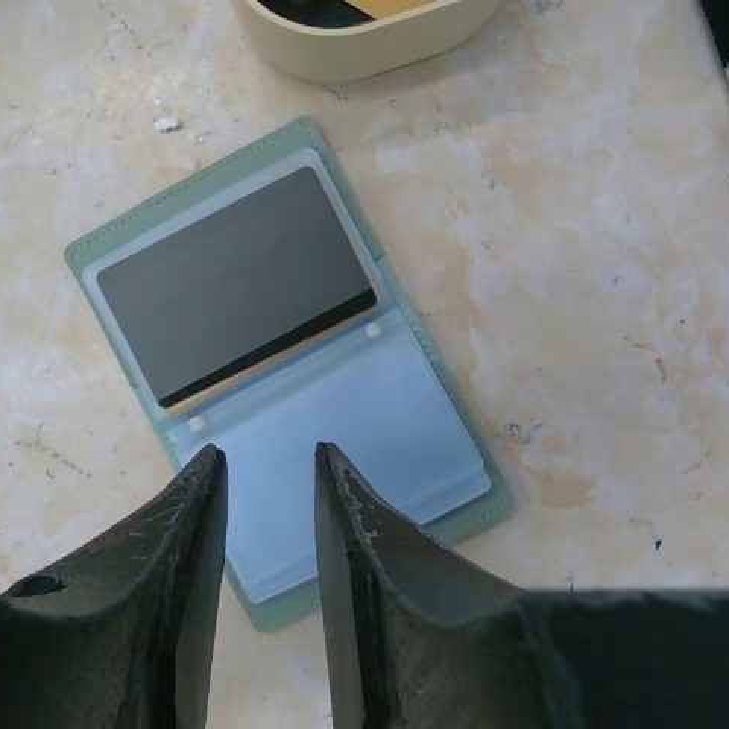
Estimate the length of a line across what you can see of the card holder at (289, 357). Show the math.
Physical size ≈ 10.2 cm
Opposite edges: (162, 443), (414, 312)
Size in the image = √((414 − 162)² + (443 − 312)²) = 284 px
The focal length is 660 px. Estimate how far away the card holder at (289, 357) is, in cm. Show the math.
Depth = focal length × physical size ÷ size in the image = 660 × 10.2 ÷ 284 = 23.7 cm
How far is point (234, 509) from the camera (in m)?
0.232
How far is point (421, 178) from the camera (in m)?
0.238
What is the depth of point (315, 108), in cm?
24.2
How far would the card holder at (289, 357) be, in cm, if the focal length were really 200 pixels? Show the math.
Depth = focal length × physical size ÷ size in the image = 200 × 10.2 ÷ 284 = 7.2 cm
